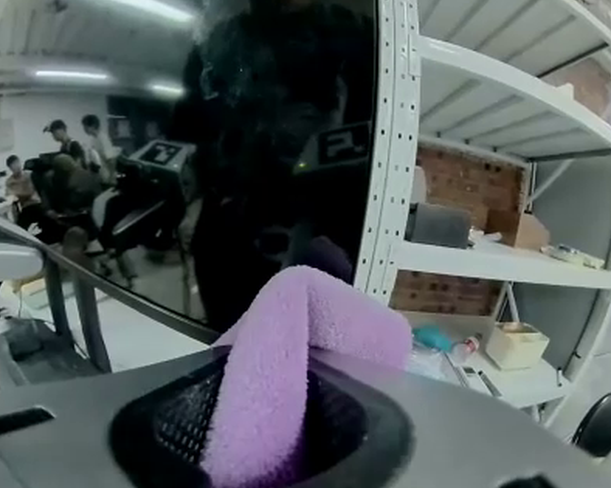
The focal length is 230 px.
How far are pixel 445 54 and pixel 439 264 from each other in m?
0.447

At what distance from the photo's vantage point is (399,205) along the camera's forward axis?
0.453 meters

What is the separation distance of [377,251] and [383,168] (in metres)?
0.165

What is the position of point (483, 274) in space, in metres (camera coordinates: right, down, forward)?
(0.400, 0.073, 0.476)

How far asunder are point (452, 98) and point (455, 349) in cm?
87.1

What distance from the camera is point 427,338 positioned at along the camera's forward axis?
0.852m

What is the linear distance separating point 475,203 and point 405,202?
0.996 m

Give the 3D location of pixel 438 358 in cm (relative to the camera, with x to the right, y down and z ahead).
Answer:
(45.9, 39.1, 73.0)

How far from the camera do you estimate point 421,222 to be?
0.489 m

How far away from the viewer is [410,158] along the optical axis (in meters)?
0.431

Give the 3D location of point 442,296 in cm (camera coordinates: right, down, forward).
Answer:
(77.0, 29.8, 124.4)

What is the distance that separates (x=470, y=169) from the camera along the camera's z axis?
1097 millimetres

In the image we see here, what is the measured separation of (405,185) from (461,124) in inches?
25.08

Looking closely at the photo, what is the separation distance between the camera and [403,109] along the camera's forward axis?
408mm

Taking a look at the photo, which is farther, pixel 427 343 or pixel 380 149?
pixel 427 343

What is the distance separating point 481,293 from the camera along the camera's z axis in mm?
1240

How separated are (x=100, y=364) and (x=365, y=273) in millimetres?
716

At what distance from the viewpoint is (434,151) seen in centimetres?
108.2

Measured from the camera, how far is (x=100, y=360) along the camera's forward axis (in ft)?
1.476

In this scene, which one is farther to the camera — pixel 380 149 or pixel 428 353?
pixel 428 353
